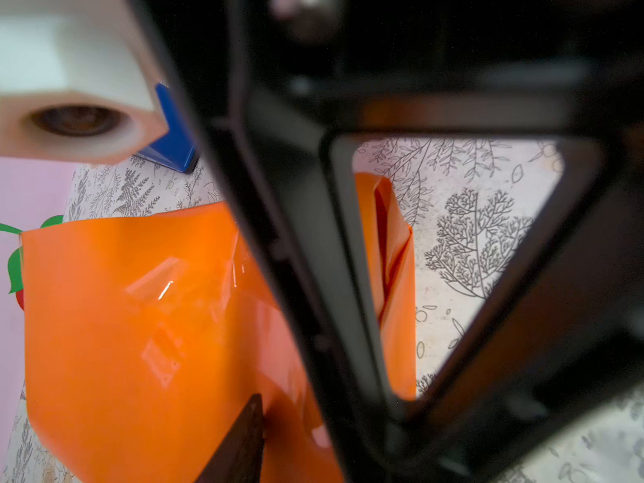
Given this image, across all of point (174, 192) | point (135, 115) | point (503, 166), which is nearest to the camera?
point (135, 115)

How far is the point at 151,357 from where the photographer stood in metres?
0.115

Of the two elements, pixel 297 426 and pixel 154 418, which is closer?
pixel 297 426

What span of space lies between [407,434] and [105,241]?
15.6 cm

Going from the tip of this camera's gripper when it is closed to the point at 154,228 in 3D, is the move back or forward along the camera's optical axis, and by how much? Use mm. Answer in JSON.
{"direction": "forward", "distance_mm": 34}

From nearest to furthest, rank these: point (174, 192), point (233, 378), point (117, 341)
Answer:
point (233, 378) → point (117, 341) → point (174, 192)

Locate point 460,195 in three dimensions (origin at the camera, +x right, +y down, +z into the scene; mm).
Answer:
(77, -24, 153)

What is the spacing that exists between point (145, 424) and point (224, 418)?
0.145ft

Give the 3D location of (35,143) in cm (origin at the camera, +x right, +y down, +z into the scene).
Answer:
(-7.0, -2.2, 6.7)

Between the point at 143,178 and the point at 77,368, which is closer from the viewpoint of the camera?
the point at 77,368

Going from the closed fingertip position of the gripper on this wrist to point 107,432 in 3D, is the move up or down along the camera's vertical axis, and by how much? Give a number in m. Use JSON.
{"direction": "down", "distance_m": 0.029}

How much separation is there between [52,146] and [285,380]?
0.293ft

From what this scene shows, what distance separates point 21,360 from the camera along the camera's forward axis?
1.184 feet

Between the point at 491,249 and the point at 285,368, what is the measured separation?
0.117 metres

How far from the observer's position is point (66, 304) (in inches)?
5.65

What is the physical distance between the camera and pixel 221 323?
0.345 ft

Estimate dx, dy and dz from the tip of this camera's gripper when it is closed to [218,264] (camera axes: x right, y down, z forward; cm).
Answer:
(-4.1, -4.6, 1.9)

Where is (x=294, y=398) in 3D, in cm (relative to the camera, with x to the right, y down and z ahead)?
(-0.9, 4.7, 8.5)

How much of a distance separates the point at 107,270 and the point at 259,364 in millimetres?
95

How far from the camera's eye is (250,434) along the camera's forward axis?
0.072 meters

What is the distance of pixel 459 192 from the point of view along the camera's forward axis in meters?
0.153

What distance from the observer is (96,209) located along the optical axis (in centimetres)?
34.9

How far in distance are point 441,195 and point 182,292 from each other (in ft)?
0.467

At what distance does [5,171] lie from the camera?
37.1cm

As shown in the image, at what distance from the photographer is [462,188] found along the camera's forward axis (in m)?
0.153

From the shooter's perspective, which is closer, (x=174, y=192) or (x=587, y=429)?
(x=587, y=429)

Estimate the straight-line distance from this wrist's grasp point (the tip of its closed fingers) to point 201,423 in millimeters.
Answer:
47
